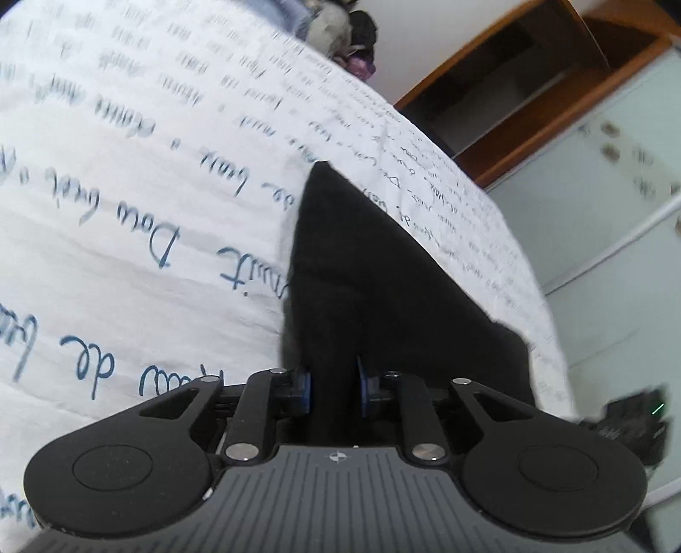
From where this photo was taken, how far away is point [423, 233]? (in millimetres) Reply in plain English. Roughly 333 mm from the viewpoint.
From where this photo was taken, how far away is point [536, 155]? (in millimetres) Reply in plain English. Roughly 1260 mm from the viewpoint.
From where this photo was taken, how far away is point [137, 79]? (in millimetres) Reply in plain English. Roughly 159 mm from the viewpoint.
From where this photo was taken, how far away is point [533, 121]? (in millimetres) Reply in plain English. Roughly 1853 mm from the viewpoint.
